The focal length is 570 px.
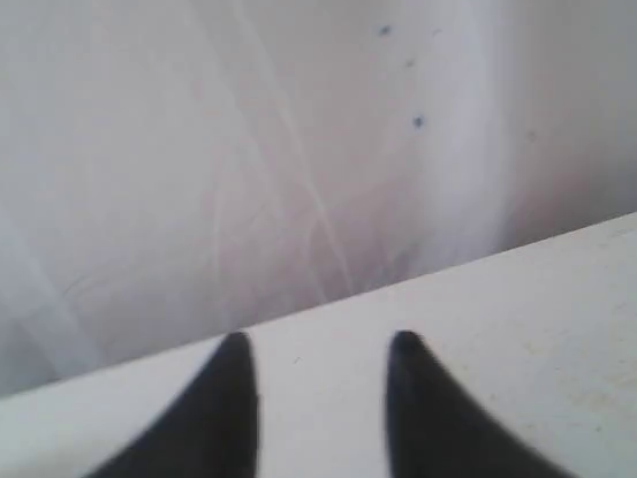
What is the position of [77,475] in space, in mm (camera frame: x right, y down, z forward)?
(-210, 206, 504)

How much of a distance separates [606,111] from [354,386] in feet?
1.310

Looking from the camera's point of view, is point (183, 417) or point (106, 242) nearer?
point (183, 417)

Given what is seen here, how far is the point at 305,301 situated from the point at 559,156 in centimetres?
33.4

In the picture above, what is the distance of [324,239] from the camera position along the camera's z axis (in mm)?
654

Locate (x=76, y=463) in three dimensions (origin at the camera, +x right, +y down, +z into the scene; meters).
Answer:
(-0.218, 0.202, 0.521)

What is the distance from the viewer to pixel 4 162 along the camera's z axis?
56.3 cm

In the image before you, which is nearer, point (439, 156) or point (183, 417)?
point (183, 417)

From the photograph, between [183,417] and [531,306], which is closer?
[183,417]

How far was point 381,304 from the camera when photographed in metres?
0.628

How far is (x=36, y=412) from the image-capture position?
0.607 meters

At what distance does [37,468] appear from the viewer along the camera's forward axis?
52.8 centimetres

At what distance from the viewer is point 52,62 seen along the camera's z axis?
523 mm

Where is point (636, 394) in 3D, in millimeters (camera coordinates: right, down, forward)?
(238, 116, 436)

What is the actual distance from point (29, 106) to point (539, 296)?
0.529 metres

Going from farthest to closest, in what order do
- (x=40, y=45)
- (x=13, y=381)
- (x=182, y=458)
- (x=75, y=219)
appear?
(x=13, y=381) > (x=75, y=219) > (x=40, y=45) > (x=182, y=458)

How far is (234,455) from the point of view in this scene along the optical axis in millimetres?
87

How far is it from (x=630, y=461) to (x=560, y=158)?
0.351 meters

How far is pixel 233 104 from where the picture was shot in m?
0.565

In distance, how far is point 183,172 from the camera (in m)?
0.592

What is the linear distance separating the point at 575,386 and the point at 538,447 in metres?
0.073

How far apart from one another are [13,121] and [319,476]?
1.406 feet

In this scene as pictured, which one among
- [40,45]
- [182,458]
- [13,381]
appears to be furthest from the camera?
[13,381]
